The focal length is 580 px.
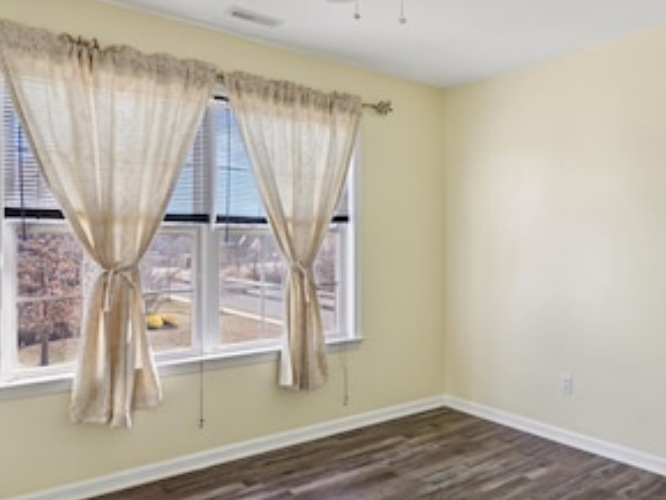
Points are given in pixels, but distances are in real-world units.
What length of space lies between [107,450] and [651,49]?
3.83 meters

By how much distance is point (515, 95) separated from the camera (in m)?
4.09

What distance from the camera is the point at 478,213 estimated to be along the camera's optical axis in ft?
14.5

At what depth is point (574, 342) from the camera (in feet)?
11.9

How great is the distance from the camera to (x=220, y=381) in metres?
3.86

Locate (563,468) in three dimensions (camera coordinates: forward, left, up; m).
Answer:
(3.28, -1.39, -1.32)

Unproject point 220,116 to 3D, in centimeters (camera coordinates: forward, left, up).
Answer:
(387, 63, 83)

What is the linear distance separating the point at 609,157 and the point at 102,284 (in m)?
2.99

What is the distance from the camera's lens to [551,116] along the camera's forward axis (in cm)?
379

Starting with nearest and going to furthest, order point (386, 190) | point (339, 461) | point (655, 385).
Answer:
point (655, 385) < point (339, 461) < point (386, 190)

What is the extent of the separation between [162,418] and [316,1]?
2.50m

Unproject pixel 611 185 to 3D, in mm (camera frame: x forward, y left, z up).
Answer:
(3369, -1762, 409)

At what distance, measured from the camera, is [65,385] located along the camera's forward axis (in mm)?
3446

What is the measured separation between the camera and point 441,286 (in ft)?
15.7

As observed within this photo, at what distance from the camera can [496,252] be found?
4.26 metres

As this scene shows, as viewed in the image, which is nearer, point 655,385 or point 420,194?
point 655,385

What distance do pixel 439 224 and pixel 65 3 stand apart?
279 cm

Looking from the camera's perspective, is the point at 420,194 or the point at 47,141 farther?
the point at 420,194

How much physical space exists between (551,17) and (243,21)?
180cm

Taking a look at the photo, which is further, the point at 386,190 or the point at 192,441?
the point at 386,190

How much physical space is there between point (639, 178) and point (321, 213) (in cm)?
209

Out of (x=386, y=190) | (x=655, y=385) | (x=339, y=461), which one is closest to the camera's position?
(x=655, y=385)

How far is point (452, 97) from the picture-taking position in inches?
184
